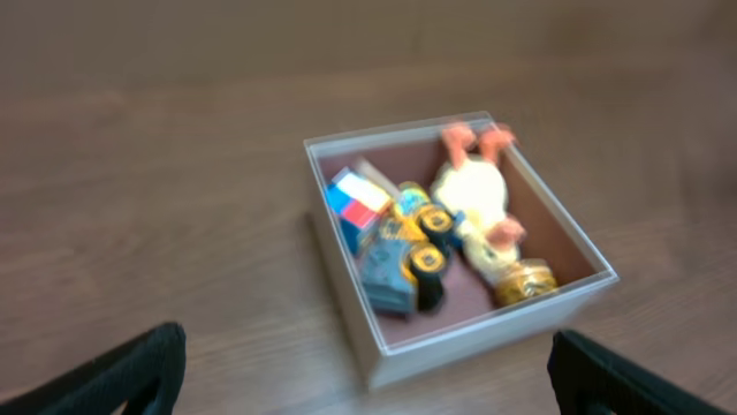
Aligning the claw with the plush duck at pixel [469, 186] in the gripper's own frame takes 9.5 cm to the right and 6.5 cm down.
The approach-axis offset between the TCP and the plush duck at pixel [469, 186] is 25.8 cm.
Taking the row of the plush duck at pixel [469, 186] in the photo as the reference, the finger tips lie below it.
